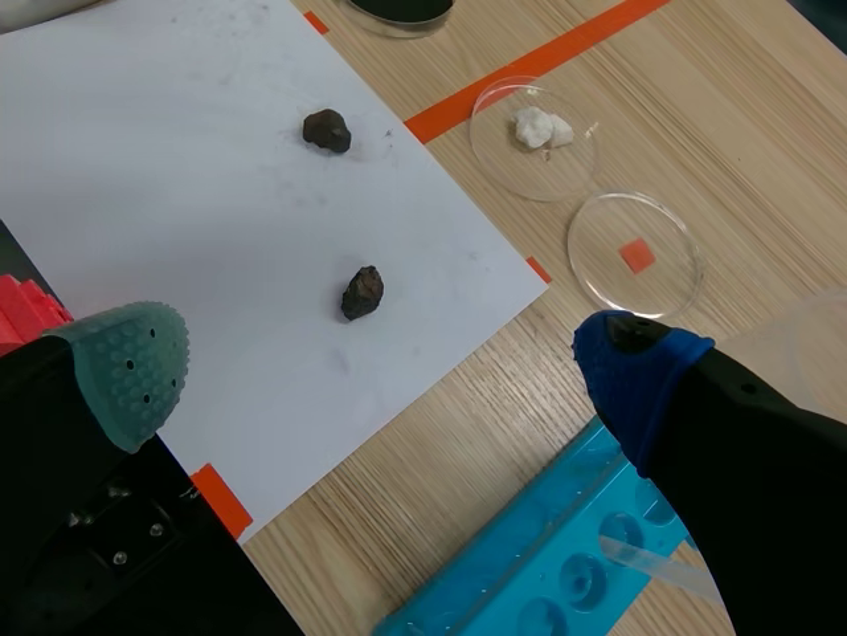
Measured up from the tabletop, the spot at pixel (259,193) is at 0.0 centimetres.
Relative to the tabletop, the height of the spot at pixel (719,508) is 19.5 centimetres.
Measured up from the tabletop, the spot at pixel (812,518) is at 21.0 centimetres.
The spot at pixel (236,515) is 0.0 centimetres above the tabletop.
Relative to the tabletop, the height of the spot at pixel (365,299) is 1.7 centimetres.
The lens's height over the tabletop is 26.8 centimetres.
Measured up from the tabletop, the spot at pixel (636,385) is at 18.5 centimetres.
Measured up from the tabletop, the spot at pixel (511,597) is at 1.6 centimetres.
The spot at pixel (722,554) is 19.3 centimetres above the tabletop.
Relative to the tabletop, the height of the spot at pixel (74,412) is 17.7 centimetres.
